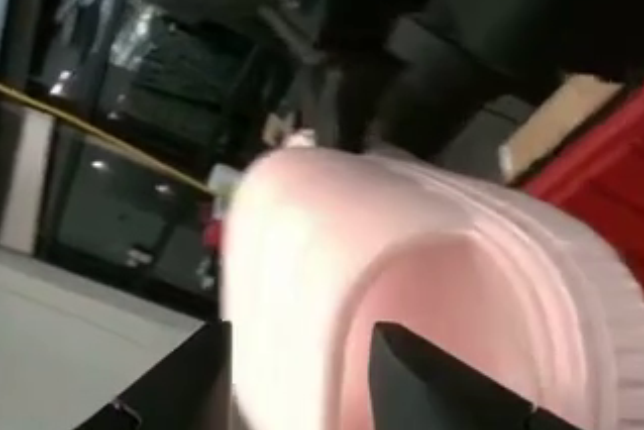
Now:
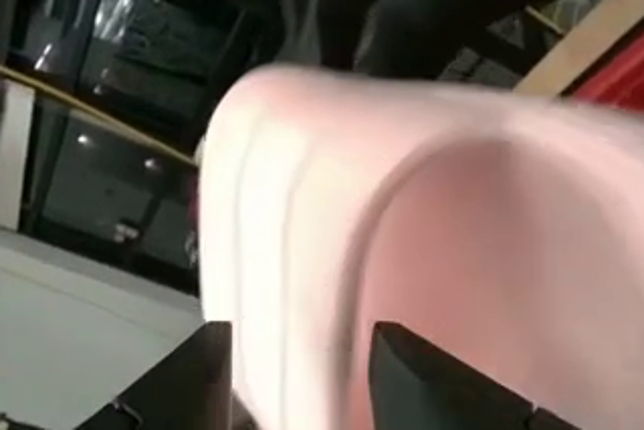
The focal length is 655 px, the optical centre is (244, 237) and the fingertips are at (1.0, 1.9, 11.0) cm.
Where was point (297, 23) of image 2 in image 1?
[314, 97]
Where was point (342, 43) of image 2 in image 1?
[355, 126]
